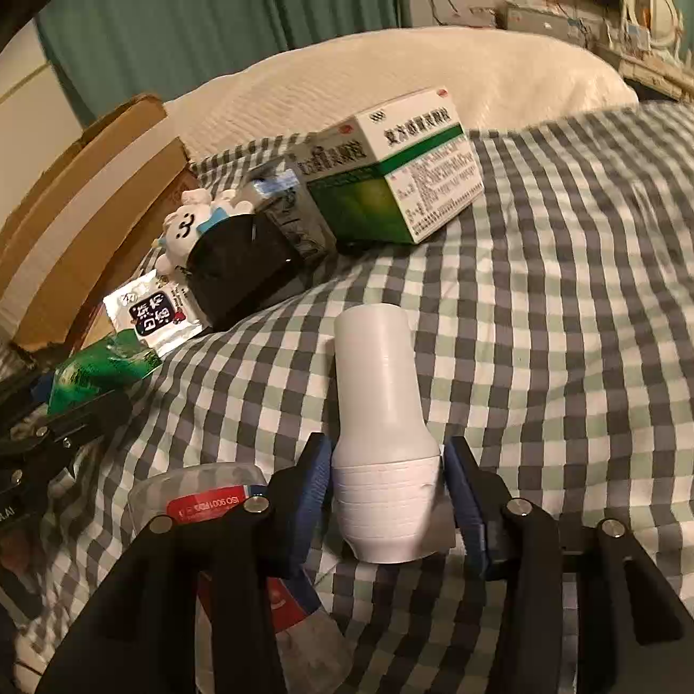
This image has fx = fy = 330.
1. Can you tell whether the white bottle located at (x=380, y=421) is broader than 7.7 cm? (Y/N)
N
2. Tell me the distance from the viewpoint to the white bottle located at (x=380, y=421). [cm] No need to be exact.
11 cm
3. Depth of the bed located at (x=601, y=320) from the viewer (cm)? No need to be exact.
14 cm
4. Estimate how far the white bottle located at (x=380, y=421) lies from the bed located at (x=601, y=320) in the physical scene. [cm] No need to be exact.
12 cm
